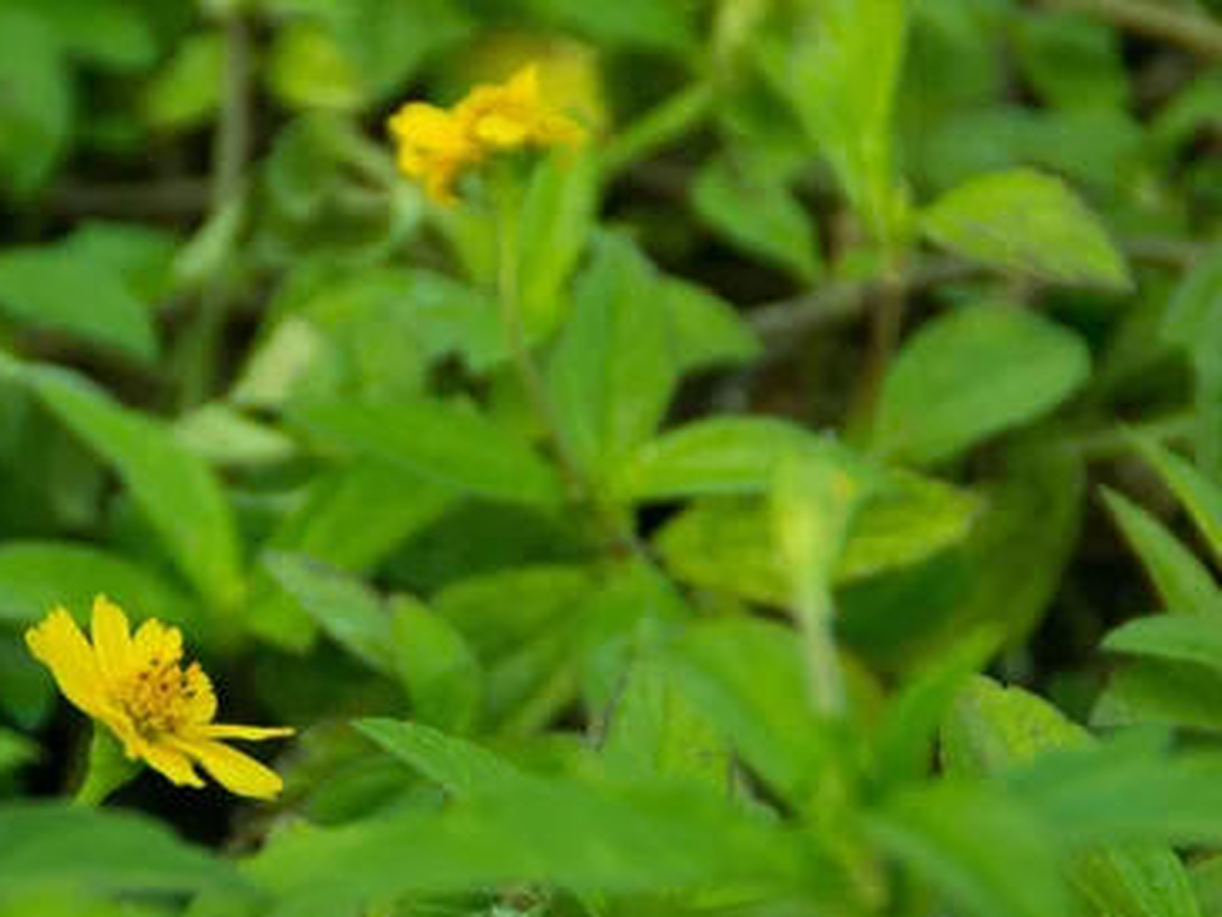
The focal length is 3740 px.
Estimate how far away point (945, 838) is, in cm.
29.5
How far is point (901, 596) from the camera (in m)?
0.507
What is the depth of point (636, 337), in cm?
48.7
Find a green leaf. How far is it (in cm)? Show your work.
Position in the image: (538, 844)
Edge pixels: (243, 871), (793, 838)
Span in pixels = √((793 - 243)² + (871 - 838)²) = 551 px
Physical span ≈ 4.6 cm
Distance from the camera = focal length × physical span / span in pixels = 3740 × 4.6 / 551 = 31.2 cm
